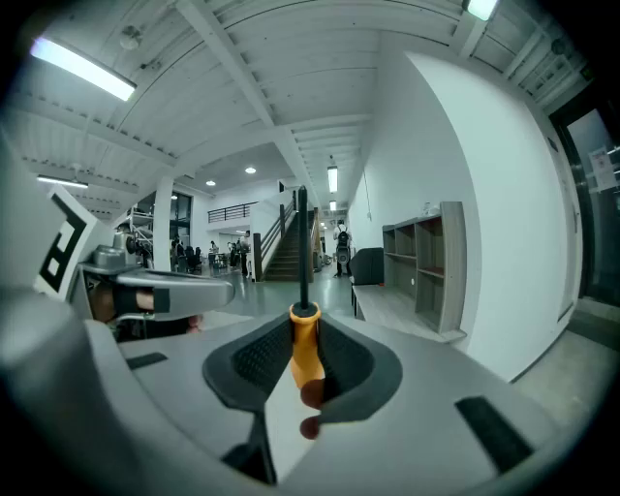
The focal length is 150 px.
**Question:** Find the screwdriver. Give the pixel, then the depth in m.
**Answer:** (x=305, y=348), 0.1 m

